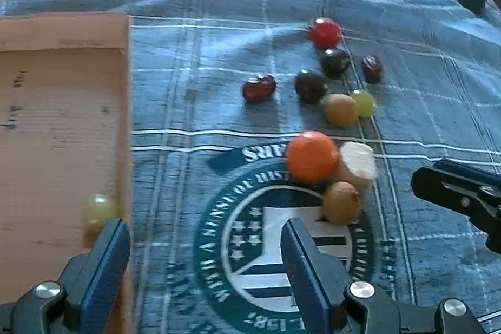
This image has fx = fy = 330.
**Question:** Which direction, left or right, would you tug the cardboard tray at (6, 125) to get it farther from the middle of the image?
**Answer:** left

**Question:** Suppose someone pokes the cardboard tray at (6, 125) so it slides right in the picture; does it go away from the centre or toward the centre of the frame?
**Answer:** toward the centre

